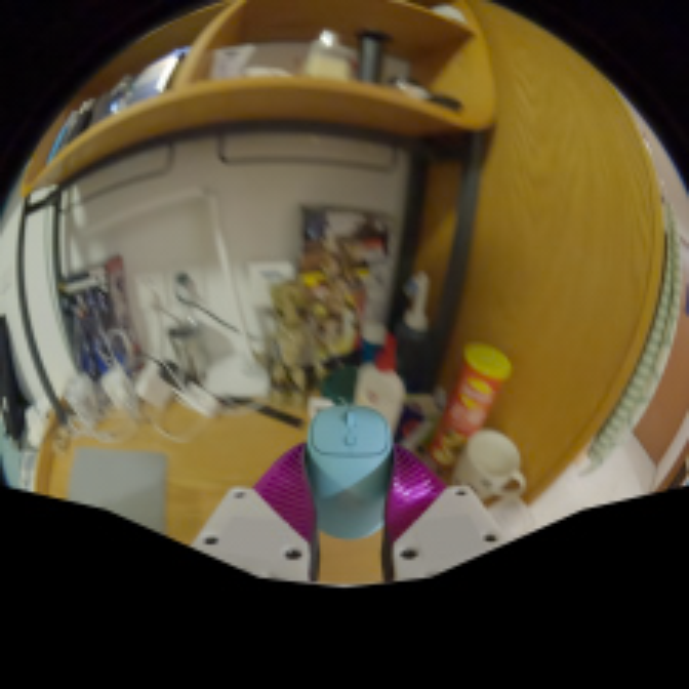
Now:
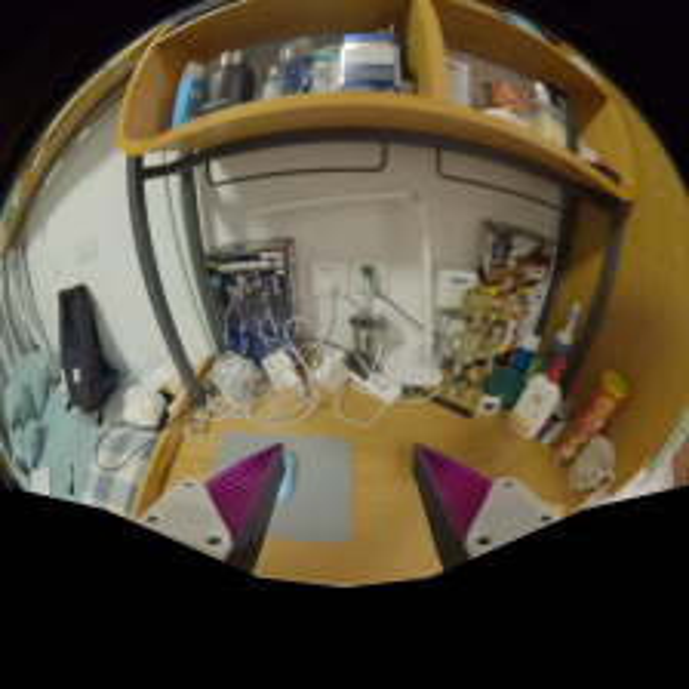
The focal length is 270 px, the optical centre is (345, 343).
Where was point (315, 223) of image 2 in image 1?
[136, 236]
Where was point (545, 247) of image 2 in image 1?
[377, 220]
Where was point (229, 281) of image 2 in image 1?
[72, 302]
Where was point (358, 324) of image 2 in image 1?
[176, 335]
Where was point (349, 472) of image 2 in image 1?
[162, 487]
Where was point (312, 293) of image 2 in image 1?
[139, 308]
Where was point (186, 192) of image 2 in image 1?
[52, 222]
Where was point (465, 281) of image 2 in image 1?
[278, 273]
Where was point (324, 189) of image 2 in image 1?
[143, 202]
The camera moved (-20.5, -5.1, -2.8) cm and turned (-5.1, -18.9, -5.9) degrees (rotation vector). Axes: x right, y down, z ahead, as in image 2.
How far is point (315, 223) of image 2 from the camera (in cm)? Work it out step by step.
Same point in image 1: (136, 236)
Lens distortion: too large to triangulate
Depth by eye ≈ 53.1 cm
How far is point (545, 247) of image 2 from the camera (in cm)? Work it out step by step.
Same point in image 1: (377, 220)
Lens distortion: too large to triangulate
Depth by eye ≈ 44.4 cm
